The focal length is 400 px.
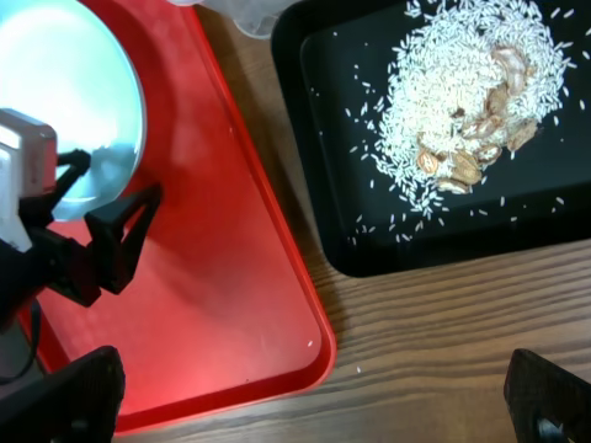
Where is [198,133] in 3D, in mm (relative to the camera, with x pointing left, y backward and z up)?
(77, -325, 71)

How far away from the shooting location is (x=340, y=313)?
0.33 m

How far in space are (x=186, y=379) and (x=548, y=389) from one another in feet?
1.20

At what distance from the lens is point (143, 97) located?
0.31 meters

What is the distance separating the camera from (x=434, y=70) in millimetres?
268

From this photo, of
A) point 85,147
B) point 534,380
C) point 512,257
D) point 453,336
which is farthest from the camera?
point 85,147

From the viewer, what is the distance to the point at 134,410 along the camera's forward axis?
1.357ft

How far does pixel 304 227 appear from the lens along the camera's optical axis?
0.32m

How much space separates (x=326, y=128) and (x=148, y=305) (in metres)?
0.23

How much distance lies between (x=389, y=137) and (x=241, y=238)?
0.474 ft

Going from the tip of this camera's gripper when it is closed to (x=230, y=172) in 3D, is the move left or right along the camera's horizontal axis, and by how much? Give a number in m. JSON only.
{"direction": "left", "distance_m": 0.056}

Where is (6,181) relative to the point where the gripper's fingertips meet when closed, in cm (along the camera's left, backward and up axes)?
(16.4, -13.2, 5.7)

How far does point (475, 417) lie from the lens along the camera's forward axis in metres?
0.32

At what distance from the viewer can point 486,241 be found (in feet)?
0.92

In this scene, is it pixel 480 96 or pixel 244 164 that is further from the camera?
pixel 244 164

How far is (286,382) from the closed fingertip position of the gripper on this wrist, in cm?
27.8

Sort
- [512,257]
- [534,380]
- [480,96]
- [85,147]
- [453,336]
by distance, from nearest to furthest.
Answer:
[534,380] → [480,96] → [512,257] → [453,336] → [85,147]

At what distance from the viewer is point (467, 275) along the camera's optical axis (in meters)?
0.30

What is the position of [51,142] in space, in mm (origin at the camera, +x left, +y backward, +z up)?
(149, -250, 49)

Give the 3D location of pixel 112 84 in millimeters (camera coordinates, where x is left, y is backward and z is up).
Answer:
(147, -328, 111)

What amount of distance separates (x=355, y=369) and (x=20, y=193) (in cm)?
27.4

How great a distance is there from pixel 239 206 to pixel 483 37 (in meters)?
0.21

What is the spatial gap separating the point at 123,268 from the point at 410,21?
0.26 meters

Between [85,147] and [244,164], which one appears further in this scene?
[85,147]

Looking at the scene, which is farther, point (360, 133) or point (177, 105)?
point (177, 105)

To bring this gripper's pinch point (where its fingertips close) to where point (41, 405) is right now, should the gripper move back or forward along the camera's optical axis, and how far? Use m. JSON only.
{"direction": "back", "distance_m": 0.026}

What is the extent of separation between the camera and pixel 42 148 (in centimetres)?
24.3
